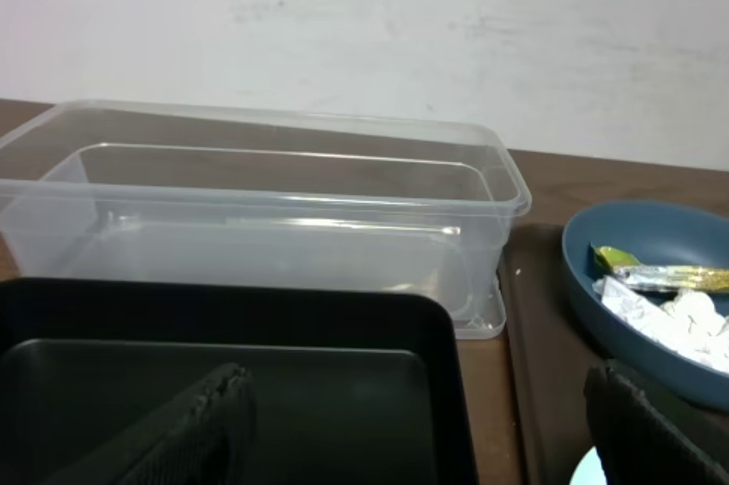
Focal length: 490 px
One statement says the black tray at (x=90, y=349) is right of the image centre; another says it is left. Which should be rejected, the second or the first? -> the first
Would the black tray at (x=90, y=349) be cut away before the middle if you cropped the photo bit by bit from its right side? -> no
